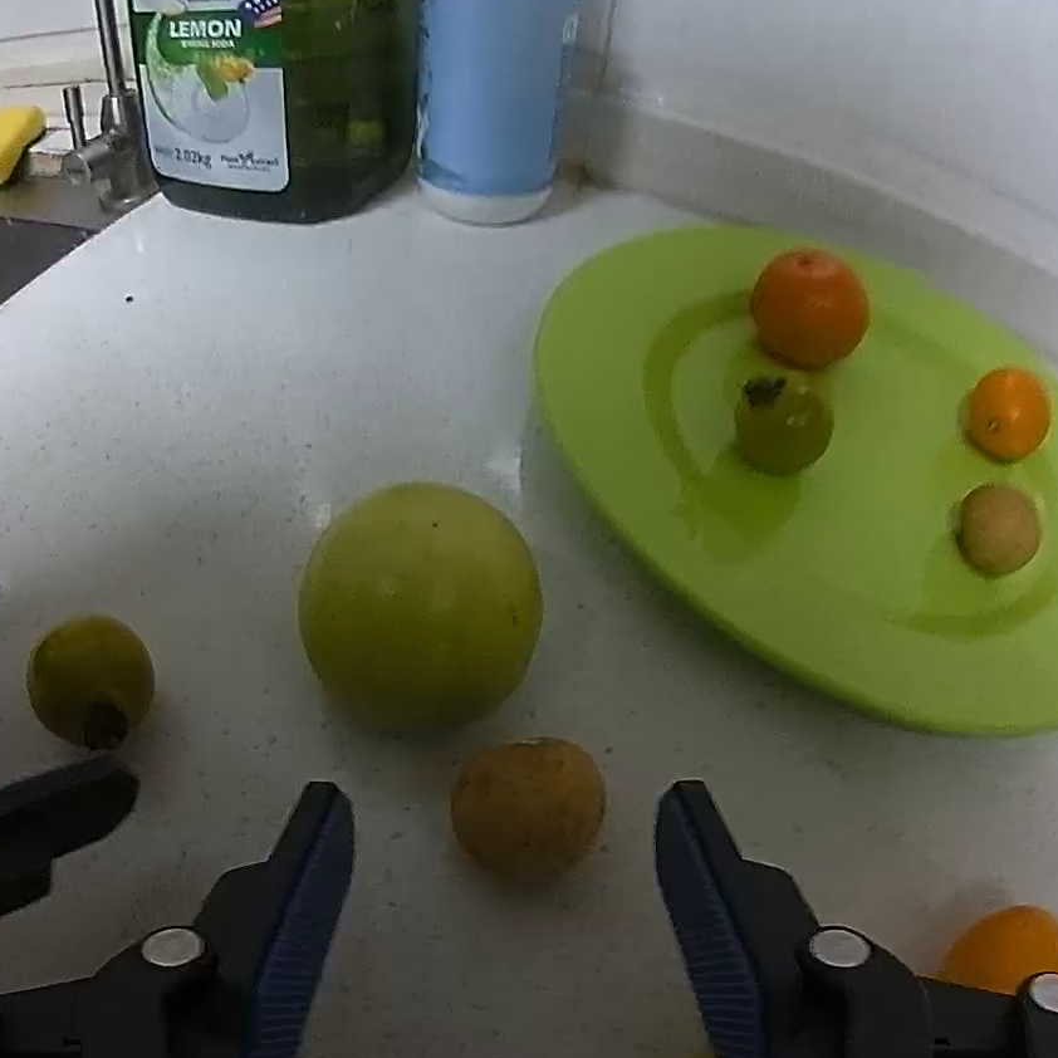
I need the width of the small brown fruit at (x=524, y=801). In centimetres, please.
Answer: 2.7 cm
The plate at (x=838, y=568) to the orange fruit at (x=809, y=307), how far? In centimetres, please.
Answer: 9.2 cm
